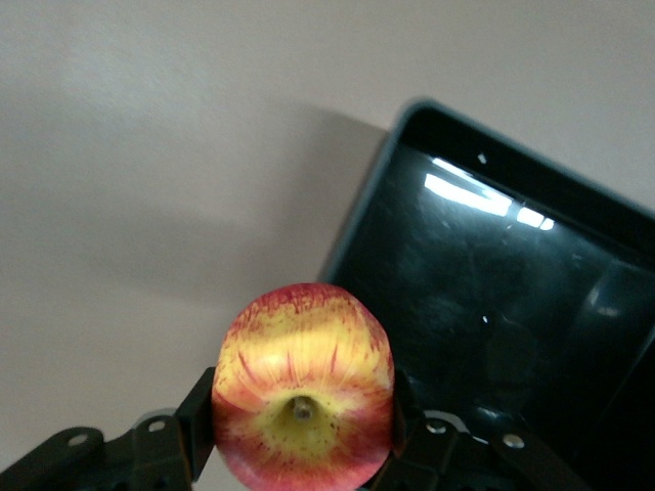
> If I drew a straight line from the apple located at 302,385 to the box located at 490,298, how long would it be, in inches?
Straight line: 10.4 in.
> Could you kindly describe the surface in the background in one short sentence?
It is a plain, smooth, pale greyish-beige surface.
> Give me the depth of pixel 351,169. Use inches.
Estimated at 12.5 in.
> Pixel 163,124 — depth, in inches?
Maybe 12.0 in.
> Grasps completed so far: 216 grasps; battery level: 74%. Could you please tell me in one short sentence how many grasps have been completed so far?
So far, 216 grasps have been completed.
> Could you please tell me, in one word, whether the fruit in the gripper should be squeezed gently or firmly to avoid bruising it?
Gently.
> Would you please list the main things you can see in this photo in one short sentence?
I can see a red and yellow apple, a glossy black rectangular object with rounded corners, and black gripper fingers.
